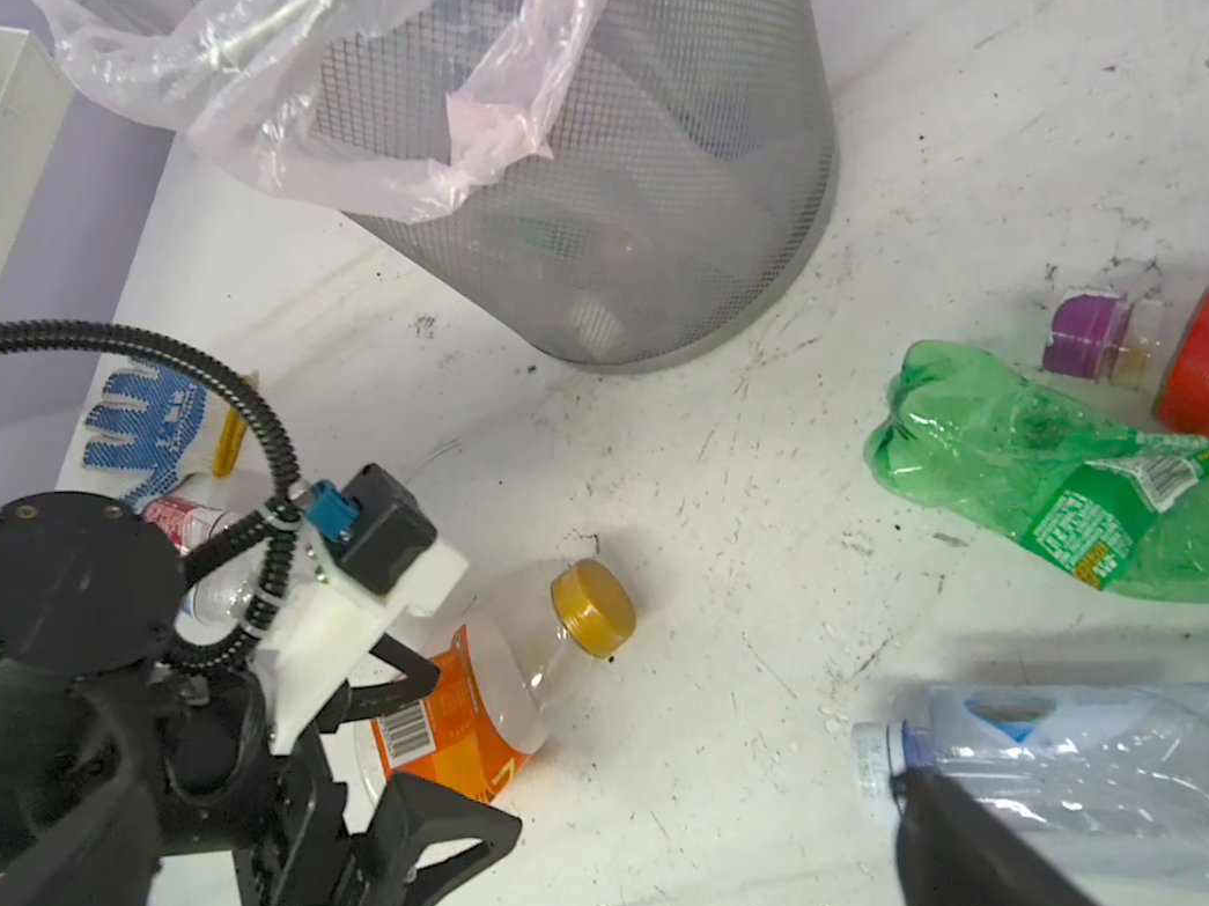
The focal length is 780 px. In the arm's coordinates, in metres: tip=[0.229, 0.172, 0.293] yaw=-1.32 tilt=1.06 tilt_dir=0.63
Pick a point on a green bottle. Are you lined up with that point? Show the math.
Green bottle: at (1163, 517)
Where the gripper would land if it went straight down: (900, 800)
Gap right in the image ≈ 0.104 m
Gap up in the image ≈ 0.078 m
Image right, in the arm's axes = (cos(yaw), sin(yaw)) = (cos(-1.32), sin(-1.32)) = (0.248, -0.969)
Image up, in the arm's axes = (-sin(yaw), cos(yaw)) = (0.969, 0.248)
Move = gap right × image right + gap up × image up = 0.104 × (0.248, -0.969) + 0.078 × (0.969, 0.248) = (0.101, -0.081) m
Goal = tip + move = (0.229, 0.172) + (0.101, -0.081) = (0.330, 0.091) m
Distance to move = √(0.101² + (-0.081)²) = 0.129 m
Lined up (within 0.02 m)? 0.129 ≥ 0.02, so no
